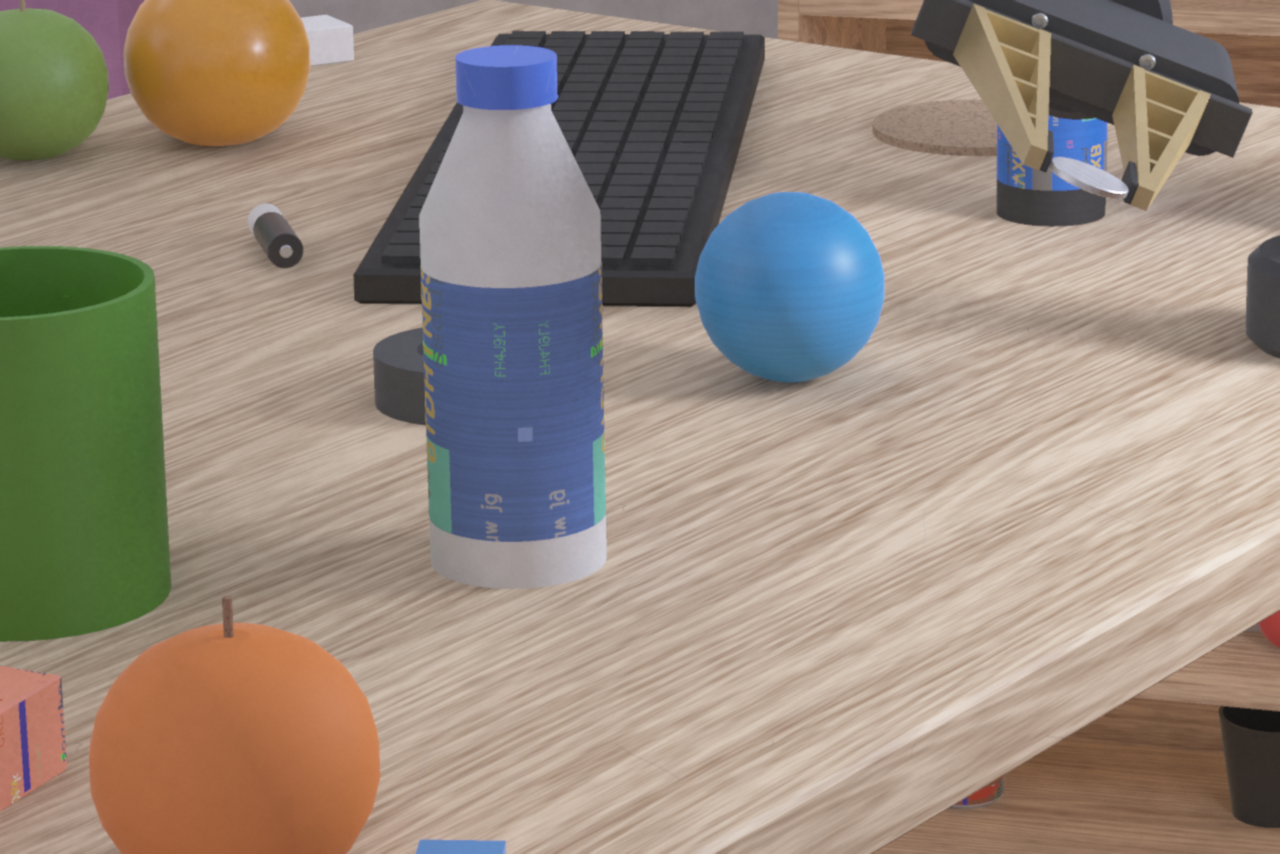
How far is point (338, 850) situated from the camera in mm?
970

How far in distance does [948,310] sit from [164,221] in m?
0.345

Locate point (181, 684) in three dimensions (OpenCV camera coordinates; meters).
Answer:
(-0.111, 0.062, 0.955)

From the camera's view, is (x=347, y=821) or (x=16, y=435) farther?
(x=16, y=435)

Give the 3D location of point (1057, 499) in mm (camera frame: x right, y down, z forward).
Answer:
(134, 23, 1270)

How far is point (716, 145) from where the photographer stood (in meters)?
1.680

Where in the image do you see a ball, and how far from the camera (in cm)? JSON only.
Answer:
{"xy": [789, 287], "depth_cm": 135.8}

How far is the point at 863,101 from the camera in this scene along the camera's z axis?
1819mm

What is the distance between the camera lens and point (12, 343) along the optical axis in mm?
1133

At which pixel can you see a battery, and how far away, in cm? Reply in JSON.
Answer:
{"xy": [275, 236], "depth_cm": 154.9}

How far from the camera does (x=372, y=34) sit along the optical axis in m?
1.978

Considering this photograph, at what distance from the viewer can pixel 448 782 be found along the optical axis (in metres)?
1.053

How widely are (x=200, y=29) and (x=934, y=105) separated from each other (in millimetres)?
334

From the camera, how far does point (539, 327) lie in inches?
46.20

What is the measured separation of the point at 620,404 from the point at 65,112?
42.7cm

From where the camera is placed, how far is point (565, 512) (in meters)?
1.194

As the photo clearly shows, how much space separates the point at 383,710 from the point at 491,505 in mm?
106

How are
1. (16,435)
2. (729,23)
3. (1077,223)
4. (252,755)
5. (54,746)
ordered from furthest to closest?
1. (729,23)
2. (1077,223)
3. (16,435)
4. (54,746)
5. (252,755)

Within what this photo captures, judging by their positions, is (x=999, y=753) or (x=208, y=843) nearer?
(x=208, y=843)
